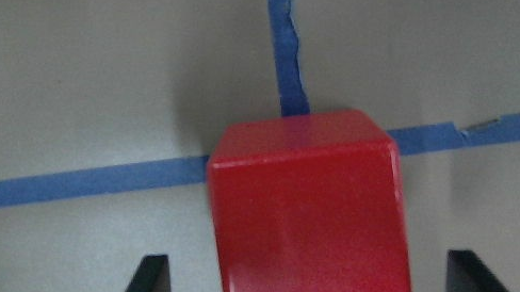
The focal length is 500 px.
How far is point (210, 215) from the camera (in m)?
0.18
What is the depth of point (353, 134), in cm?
13.8
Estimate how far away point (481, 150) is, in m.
0.17
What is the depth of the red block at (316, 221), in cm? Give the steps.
Actual size ≈ 4.9 cm
Edges: (216, 233), (403, 211)
Size in pixels = √((403 − 216)² + (233 − 211)²) = 188 px
Distance from the camera = focal length × actual size / size in pixels = 500 × 4.9 / 188 = 13.0 cm
